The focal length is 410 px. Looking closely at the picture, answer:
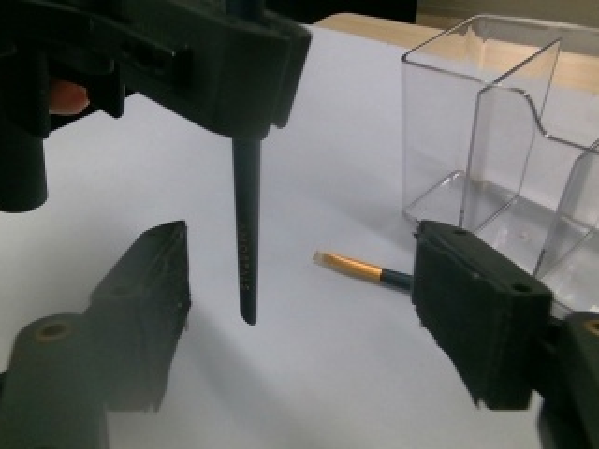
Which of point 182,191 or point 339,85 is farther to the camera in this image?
point 339,85

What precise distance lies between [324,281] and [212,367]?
3.05 inches

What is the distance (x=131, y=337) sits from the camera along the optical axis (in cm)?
7.0

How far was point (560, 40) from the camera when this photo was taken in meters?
0.193

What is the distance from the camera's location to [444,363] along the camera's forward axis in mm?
192

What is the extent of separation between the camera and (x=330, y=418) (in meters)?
0.182

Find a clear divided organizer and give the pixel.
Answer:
(526, 120)

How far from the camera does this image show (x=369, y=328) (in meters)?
0.210

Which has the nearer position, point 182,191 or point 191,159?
point 182,191

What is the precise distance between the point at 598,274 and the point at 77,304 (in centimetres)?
27.8

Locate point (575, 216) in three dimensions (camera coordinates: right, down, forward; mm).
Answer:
(109, -3, 170)

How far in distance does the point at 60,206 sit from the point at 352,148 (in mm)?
250

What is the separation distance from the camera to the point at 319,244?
0.257 m

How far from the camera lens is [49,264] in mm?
282

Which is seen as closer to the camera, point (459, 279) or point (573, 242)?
point (459, 279)

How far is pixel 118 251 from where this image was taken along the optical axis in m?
0.281

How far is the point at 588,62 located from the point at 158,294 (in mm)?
211

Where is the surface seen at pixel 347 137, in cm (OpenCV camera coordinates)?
(3.8, -7.1, 33.6)
